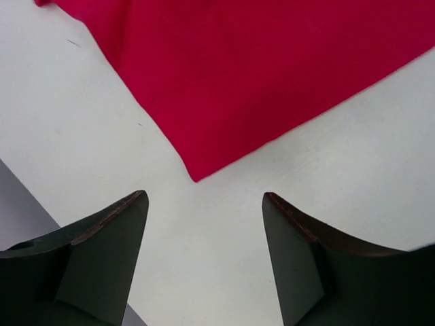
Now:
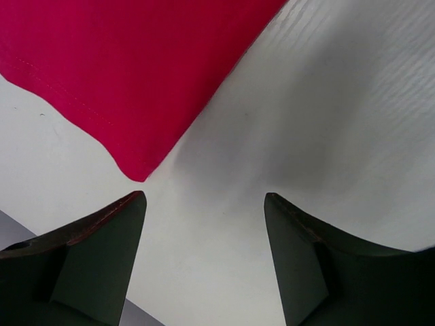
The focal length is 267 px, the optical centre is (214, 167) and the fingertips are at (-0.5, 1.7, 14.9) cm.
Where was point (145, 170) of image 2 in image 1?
[202, 174]
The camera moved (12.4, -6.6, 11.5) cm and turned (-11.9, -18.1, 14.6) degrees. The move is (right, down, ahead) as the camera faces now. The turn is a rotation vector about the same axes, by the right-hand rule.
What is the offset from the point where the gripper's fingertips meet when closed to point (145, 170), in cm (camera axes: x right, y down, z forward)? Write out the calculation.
Match in image 1: (202, 174)
Lens distortion: small
With the camera's turn undone = (202, 174) rotated by (11.9, 18.1, -14.6) degrees = (283, 109)
Shift in x = 283 - 145 = 138 px
Pixels from centre = 283 - 214 = 69 px
Depth = (focal length · move right - pixels from centre · move ahead) / shift = (267 · 12.4 - 69 · 11.5) / 138 = (3310.8 - 793.5) / 138 = 2517.3 / 138 = 18.2 cm
Right of the camera = (x - centre x) · depth / focal length = (145 - 214) · 18.2 / 267 = -4.7 cm
Down from the camera = (y - centre y) · depth / focal length = (170 - 167) · 18.2 / 267 = 0.2 cm
From the fingertips = (right, down, depth) - fingertips = (-4.7, 0.2, 18.2) - (-0.5, 1.7, 14.9) = (-4.2, -1.5, 3.3) cm
Would closing now pinch that exact spot? no
